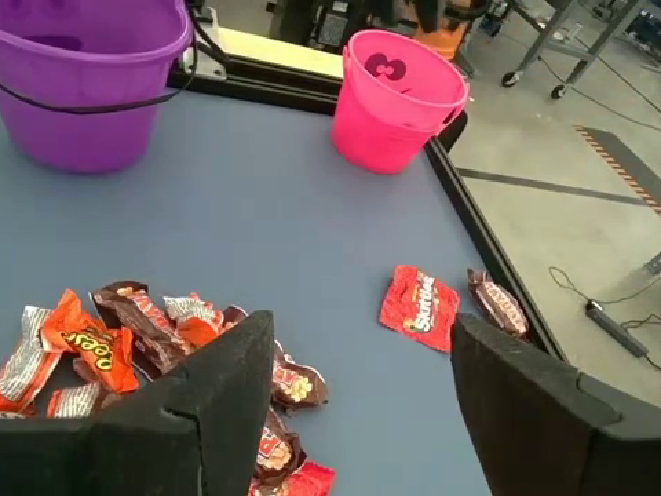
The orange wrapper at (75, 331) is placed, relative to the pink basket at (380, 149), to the left in this shot.
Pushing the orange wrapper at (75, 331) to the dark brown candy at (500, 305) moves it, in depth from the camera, farther
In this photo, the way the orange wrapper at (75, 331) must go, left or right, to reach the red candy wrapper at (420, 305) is right.
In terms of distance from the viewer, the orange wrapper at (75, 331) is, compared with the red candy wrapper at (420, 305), closer.
